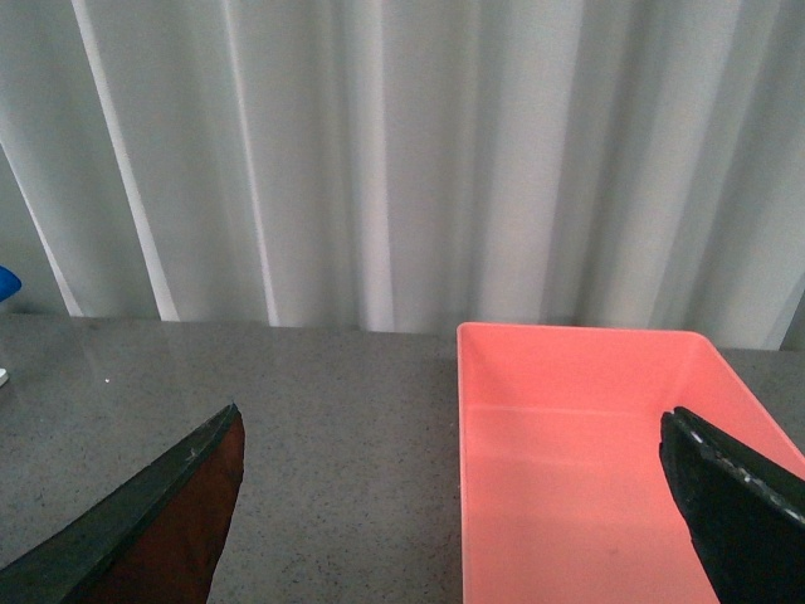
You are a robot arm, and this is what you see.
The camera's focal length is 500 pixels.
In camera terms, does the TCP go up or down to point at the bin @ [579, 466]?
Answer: Down.
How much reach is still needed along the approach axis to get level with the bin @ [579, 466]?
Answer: About 25.9 cm.
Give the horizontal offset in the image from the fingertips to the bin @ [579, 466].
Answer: Right 15.8 cm.
